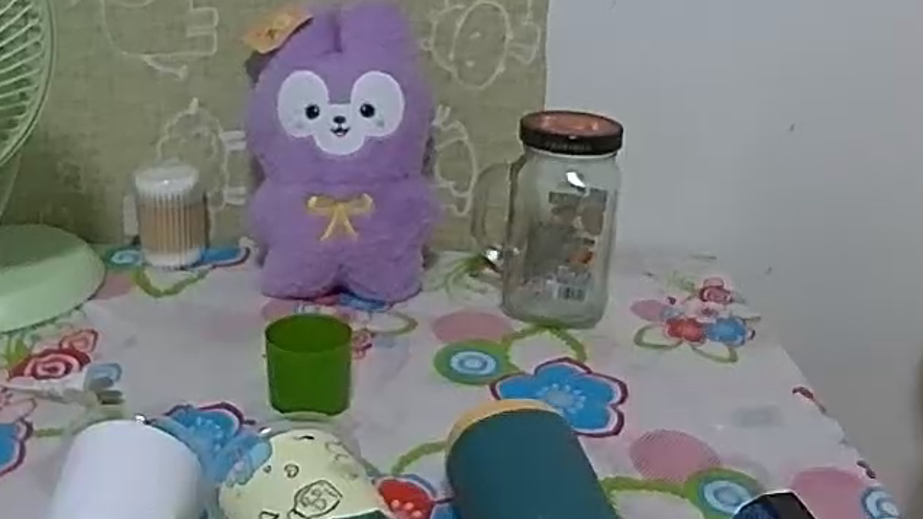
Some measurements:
> Which border of the image, left or right, is farther from the green cup located at x=307, y=348?
A: left
B: right
B: right
> Measuring in pixels up from the bottom edge of the photo, is the green cup located at x=307, y=348 at a greater height than the purple plush located at x=341, y=106?
A: yes
B: no
B: no
